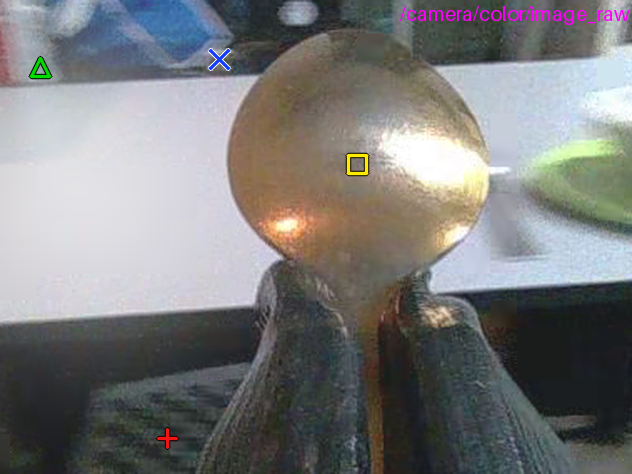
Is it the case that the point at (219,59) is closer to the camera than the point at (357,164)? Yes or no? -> no
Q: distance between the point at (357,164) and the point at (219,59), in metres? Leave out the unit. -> 1.032
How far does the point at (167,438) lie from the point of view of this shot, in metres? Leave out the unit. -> 0.929
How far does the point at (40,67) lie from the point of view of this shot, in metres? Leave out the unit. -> 0.995
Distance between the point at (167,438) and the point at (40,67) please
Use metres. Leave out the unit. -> 0.567
